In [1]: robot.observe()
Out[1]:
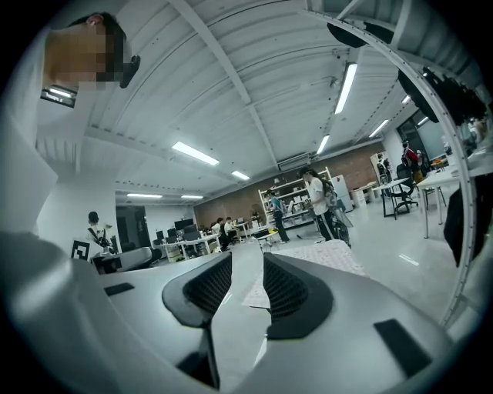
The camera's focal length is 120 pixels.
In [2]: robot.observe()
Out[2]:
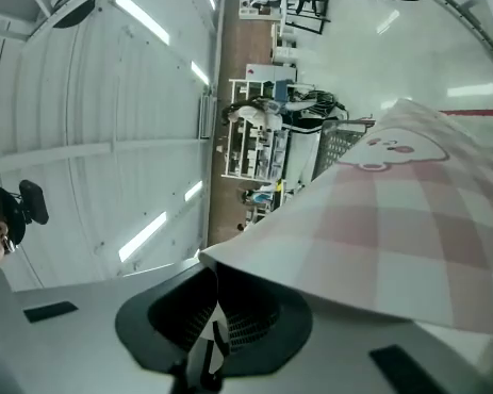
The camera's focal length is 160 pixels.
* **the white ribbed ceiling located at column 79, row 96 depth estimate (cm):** 90
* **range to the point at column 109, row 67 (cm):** 105
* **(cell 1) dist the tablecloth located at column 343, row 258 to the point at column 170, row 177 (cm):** 439
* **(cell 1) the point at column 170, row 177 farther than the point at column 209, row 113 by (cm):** 167
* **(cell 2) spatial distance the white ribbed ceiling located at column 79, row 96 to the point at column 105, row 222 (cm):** 154
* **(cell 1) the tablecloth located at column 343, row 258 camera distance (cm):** 55
